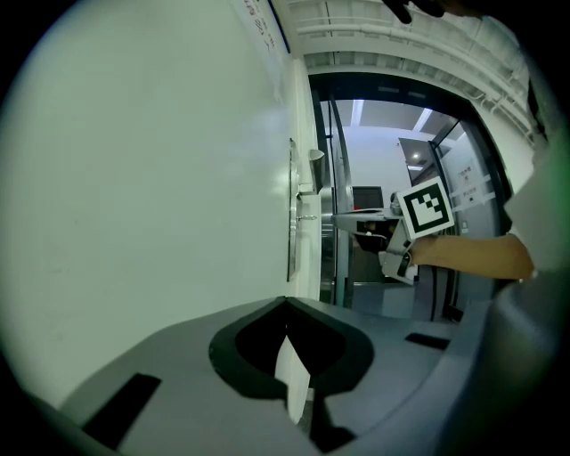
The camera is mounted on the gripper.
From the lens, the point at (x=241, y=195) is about 0.13 m away.
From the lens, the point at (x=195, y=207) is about 0.08 m away.
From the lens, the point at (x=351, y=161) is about 3.08 m away.
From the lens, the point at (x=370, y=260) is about 2.70 m away.
